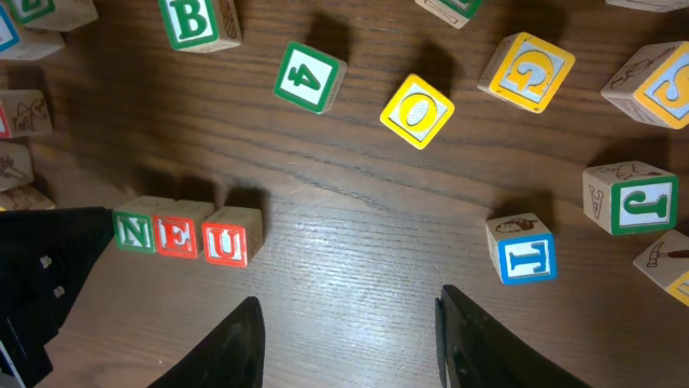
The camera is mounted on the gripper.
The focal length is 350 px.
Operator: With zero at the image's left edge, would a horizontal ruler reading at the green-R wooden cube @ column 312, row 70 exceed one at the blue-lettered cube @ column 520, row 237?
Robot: No
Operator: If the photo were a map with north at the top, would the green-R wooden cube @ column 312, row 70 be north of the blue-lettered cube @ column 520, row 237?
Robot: Yes
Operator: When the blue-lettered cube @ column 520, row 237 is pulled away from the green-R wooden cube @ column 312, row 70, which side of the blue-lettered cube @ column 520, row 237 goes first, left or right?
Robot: Right
